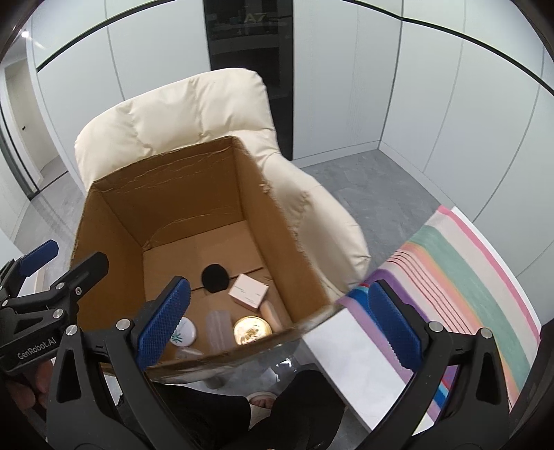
Q: How far back from the lens is the spot at <285, 135>? Answer in a sentence.
A: Looking through the camera, the spot at <285, 135> is about 108.7 cm away.
Q: The spot at <105, 308> is how far from the camera? Answer in a sentence.
A: The camera sees the spot at <105, 308> at a depth of 21.4 cm.
Q: Who's farther from the camera here, the spot at <325, 153> or the spot at <251, 325>? Answer in a sentence.
A: Of the spot at <325, 153> and the spot at <251, 325>, the more remote from the camera is the spot at <325, 153>.
Q: When you look at this photo, can you tell me which of the two, the spot at <96, 253> or the spot at <357, 244>, is positioned farther away from the camera that took it? Answer in a sentence.
A: Seen from the camera, of the spot at <96, 253> and the spot at <357, 244> the further one is the spot at <357, 244>.
Q: Range to the spot at <271, 359>? Answer in a sentence.
A: Measured from the camera, the spot at <271, 359> is 63.6 cm away.
